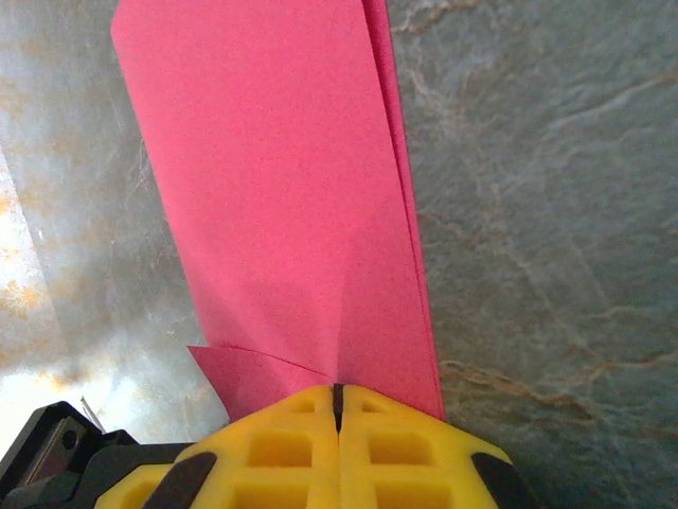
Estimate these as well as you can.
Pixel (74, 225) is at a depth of 0.292 m.
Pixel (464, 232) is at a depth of 0.060 m.
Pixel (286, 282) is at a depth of 0.097 m.
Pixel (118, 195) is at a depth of 0.189 m.
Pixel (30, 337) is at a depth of 0.606 m.
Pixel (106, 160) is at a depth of 0.189 m.
